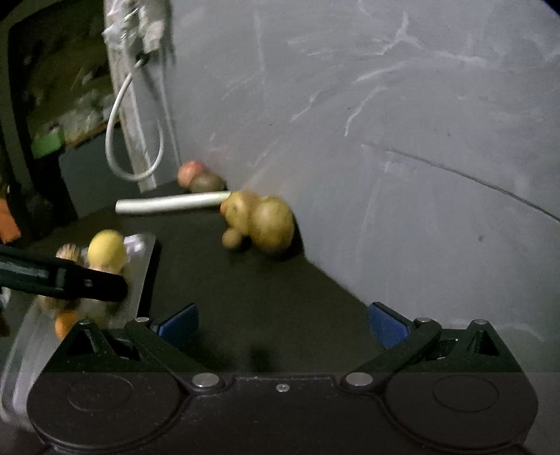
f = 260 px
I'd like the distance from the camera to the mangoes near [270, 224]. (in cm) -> It's 27.3 centimetres away.
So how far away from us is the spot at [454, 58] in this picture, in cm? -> I'd say 9.0 centimetres.
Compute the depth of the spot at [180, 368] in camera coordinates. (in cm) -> The camera is 6.1 centimetres from the spot at [180, 368].
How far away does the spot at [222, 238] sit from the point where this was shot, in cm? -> Roughly 35.0 centimetres.
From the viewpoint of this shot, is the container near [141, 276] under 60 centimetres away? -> Yes
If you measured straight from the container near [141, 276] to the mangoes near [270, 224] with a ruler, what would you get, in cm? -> About 16.1 centimetres, straight-line.
